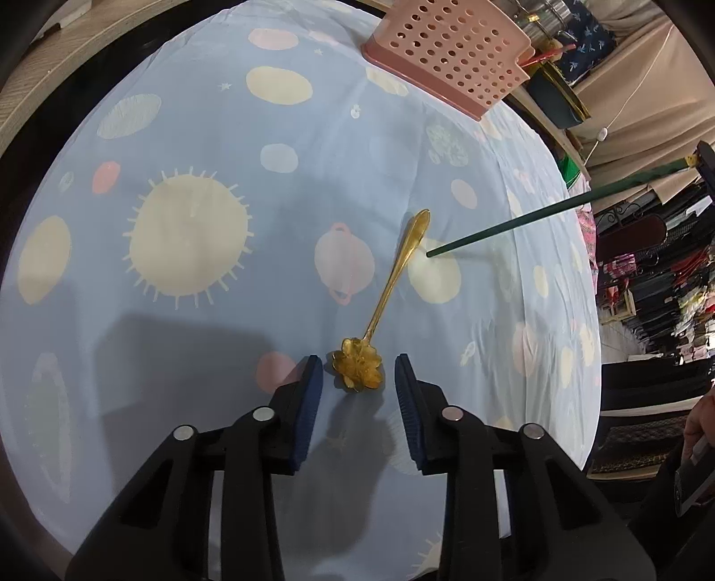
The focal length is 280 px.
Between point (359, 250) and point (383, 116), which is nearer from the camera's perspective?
point (359, 250)

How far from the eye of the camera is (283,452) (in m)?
0.065

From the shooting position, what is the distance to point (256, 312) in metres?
0.116

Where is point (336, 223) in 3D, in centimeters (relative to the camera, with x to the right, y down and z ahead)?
(-1.2, -3.6, 14.7)

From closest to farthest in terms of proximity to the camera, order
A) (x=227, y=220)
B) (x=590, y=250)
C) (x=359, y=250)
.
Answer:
(x=227, y=220) < (x=359, y=250) < (x=590, y=250)

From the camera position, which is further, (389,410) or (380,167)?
(380,167)

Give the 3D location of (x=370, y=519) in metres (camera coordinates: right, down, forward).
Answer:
(0.007, 0.122, 0.109)

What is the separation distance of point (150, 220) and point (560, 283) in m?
0.380

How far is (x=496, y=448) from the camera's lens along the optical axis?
0.065 meters

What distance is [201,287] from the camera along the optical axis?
0.107m

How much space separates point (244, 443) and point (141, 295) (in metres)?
0.080

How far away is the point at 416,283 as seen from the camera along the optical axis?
0.161 metres

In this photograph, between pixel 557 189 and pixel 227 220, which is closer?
pixel 227 220

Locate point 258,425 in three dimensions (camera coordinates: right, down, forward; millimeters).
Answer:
(-30, 41, 72)

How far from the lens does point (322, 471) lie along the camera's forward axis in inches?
4.26

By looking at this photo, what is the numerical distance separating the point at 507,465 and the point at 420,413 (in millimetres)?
35

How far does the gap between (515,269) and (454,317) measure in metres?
0.101

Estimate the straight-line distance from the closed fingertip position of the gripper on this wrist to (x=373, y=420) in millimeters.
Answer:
32

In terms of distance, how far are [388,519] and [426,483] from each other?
0.103 feet

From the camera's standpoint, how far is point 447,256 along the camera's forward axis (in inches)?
7.10

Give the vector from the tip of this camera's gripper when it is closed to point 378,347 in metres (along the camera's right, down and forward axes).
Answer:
(0.011, -0.005, 0.008)

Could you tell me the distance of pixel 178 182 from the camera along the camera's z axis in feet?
0.363

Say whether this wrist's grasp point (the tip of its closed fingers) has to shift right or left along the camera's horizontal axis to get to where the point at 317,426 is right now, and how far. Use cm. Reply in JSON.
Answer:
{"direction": "left", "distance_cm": 1.8}

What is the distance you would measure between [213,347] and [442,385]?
0.410ft

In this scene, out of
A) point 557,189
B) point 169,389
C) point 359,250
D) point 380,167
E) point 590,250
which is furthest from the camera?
point 590,250

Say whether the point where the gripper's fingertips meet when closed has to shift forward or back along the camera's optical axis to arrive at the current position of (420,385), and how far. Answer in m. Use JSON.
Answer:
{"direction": "back", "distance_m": 0.034}

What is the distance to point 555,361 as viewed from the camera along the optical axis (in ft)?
0.728
